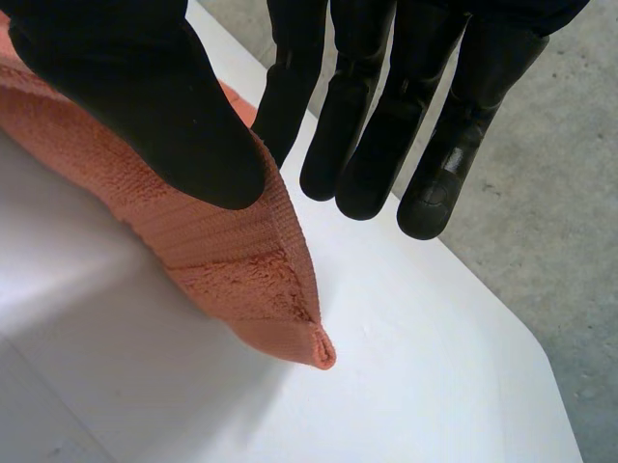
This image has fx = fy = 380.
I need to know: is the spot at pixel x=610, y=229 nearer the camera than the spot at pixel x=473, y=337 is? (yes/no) no
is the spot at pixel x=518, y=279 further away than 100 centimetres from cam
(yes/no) no
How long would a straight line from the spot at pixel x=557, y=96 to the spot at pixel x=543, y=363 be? Roughly 36.2 centimetres.
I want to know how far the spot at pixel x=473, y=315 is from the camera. Somewhere near 46.2 centimetres.
